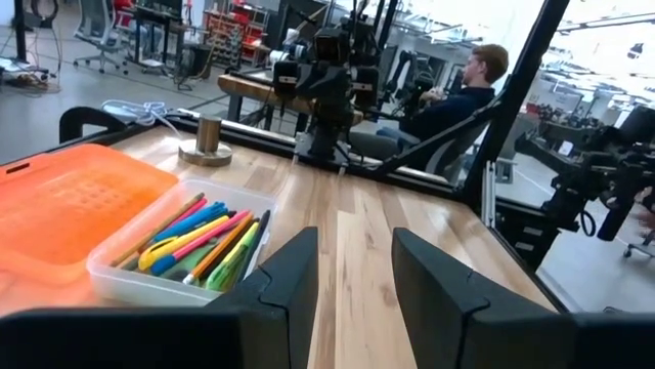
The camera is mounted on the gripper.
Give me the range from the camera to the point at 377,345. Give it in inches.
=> 12.4
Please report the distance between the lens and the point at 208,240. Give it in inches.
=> 14.8
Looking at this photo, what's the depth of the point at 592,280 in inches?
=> 102.4
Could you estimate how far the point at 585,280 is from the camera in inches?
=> 101.2
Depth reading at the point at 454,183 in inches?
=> 32.0
